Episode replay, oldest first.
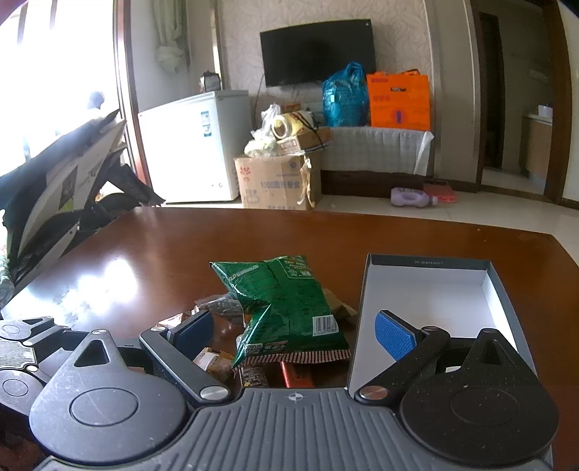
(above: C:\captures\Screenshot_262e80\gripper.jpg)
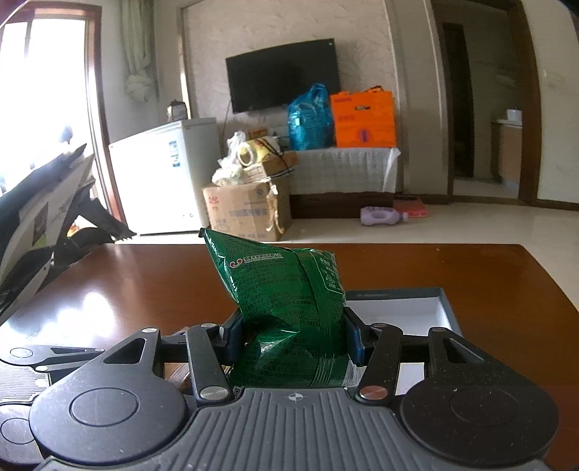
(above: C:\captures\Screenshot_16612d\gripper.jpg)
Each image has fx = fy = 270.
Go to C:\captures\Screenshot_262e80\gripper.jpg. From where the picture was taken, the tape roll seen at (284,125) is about 1.5 m away.
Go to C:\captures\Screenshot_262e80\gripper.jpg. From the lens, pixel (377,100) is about 1.5 m away.
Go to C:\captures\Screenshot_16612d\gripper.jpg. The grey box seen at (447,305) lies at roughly 0.3 m from the camera.
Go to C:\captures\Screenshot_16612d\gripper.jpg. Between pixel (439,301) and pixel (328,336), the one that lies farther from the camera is pixel (439,301).
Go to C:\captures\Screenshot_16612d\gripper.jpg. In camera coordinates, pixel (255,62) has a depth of 1.8 m.
